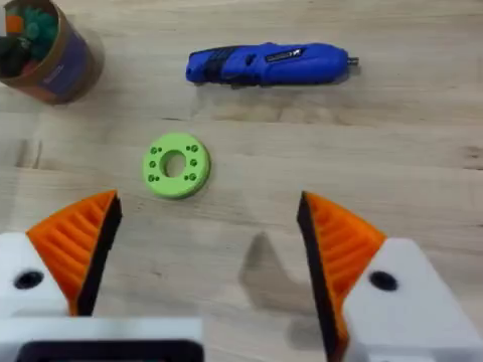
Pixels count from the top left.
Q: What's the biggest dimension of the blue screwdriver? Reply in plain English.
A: It measures roughly 21.6 centimeters.
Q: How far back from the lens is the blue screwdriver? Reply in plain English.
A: Its depth is about 45.7 centimeters.
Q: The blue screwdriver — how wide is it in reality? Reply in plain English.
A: It measures about 5.1 centimeters.
